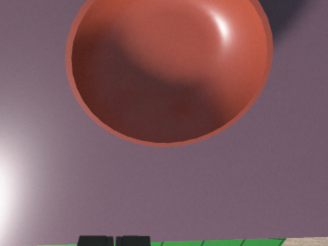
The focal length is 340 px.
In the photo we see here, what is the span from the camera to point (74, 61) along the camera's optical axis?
0.575 feet

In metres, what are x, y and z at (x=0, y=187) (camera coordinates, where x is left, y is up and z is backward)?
(0.126, -0.050, -0.263)

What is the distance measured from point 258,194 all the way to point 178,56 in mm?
150

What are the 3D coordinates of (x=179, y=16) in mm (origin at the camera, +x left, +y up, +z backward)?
(-8, 57, -186)

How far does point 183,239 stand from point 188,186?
0.07 metres

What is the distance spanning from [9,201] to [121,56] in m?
0.16

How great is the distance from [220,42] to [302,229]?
217 millimetres

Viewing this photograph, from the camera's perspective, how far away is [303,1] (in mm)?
190

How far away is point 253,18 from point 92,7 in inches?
3.07

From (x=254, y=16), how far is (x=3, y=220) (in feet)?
0.83

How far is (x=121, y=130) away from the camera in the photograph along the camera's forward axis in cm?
20.5

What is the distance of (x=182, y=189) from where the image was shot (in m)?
0.28

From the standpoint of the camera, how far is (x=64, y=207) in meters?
0.28

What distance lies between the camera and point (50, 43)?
0.637 feet

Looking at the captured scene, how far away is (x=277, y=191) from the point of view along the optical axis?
288 millimetres

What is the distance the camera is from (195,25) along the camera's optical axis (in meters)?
0.19

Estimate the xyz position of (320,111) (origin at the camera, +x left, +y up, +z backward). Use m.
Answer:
(-0.108, 0.008, -0.239)

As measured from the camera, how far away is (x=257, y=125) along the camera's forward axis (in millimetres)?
242
